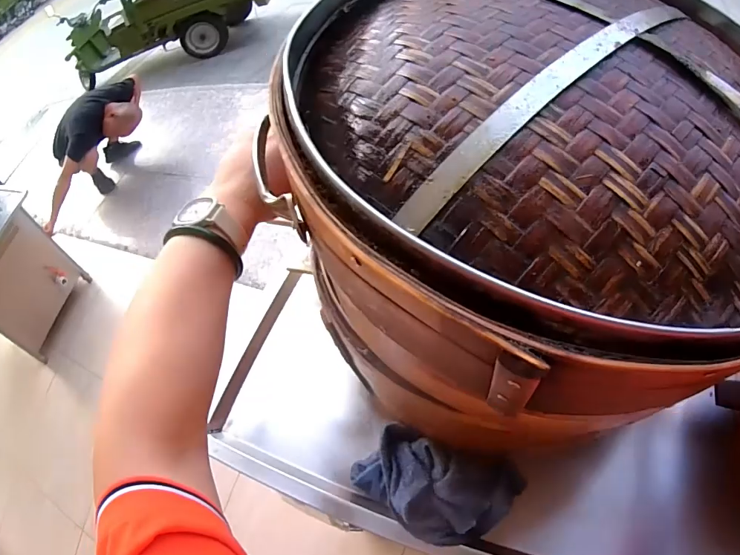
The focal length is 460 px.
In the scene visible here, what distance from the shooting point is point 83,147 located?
231.4cm

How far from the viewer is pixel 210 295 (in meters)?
0.30

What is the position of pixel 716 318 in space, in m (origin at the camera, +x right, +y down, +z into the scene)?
(0.171, 0.014, 0.179)

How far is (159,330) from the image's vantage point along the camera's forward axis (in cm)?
24.5

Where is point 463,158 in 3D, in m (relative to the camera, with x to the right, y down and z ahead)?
(0.044, -0.060, 0.218)

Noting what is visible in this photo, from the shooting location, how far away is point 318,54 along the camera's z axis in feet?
1.04

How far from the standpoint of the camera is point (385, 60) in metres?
0.26

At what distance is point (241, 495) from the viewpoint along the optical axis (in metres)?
1.28

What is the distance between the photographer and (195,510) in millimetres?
190

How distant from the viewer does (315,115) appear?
28.0 cm

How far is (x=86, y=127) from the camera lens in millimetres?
2226

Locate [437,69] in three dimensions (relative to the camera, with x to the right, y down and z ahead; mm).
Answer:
(33, -119, 238)
